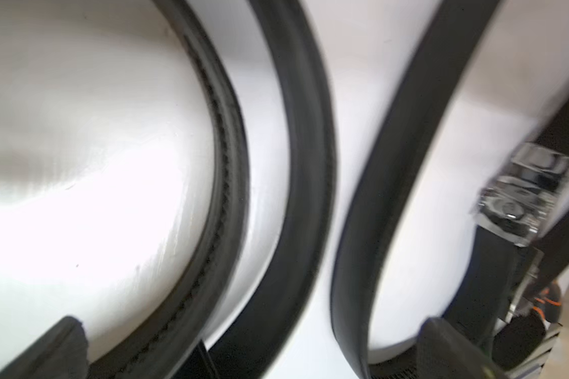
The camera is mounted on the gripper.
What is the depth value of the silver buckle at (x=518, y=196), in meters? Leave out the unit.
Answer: 0.269
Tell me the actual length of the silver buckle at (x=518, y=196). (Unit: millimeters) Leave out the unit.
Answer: 80
